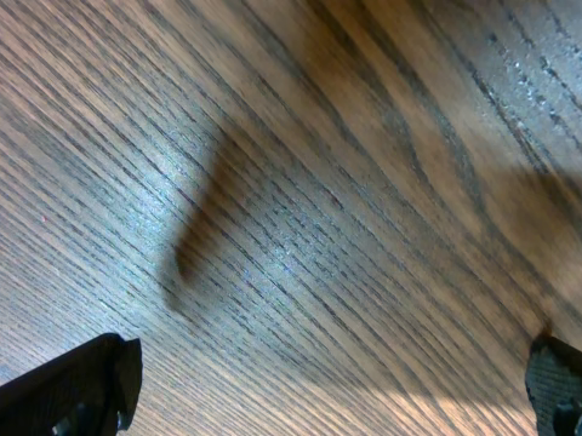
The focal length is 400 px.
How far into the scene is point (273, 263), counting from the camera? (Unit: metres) 0.096 meters
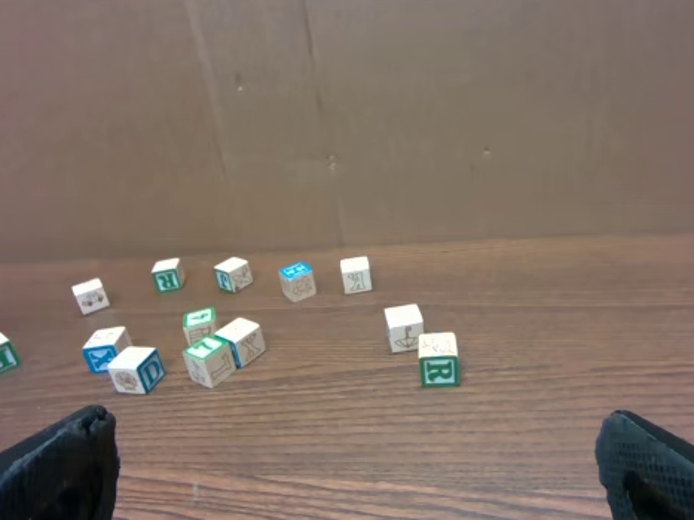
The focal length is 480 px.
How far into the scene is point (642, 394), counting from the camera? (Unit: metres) 0.337 meters
